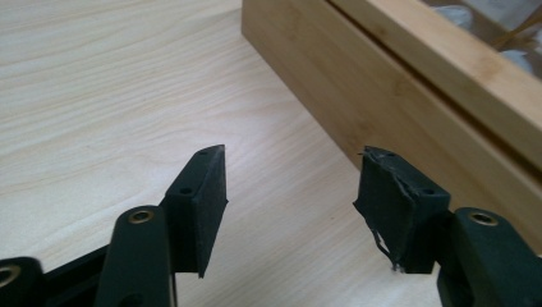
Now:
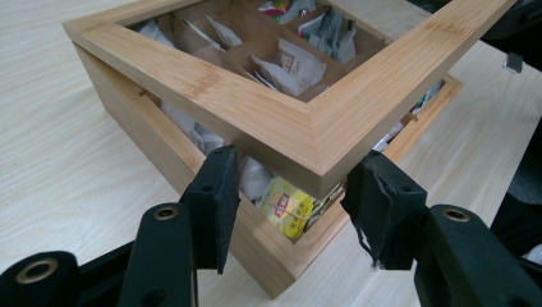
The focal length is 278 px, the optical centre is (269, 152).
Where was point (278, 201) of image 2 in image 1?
hidden
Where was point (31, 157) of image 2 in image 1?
[170, 68]
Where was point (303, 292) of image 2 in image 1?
hidden
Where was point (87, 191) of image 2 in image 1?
[227, 111]
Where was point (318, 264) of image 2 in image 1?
hidden
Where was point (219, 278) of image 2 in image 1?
hidden
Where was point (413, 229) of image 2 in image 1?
on the gripper
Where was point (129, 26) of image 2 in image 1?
out of view
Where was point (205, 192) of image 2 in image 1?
on the gripper
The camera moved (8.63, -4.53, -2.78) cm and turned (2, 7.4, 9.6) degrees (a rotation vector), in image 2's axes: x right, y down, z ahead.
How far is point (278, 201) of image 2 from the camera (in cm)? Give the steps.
Match in image 1: hidden, so can't triangulate
Estimated depth: about 16.2 cm
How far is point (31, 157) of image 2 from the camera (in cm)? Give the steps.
Match in image 1: (170, 68)
Lens distortion: small
With the camera's turn undone = (170, 68) rotated by (-2, -7.4, -9.6) degrees = (116, 95)
Shift in x = 116 - 31 = 85 px
Pixels from centre = 116 - 269 = -153 px
Depth = (focal length * move right - pixels from centre * move ahead) / shift = (278 * 8.63 - (-153) * (-2.78)) / 85 = (2399.14 - 425.34) / 85 = 1973.8 / 85 = 23.2 cm
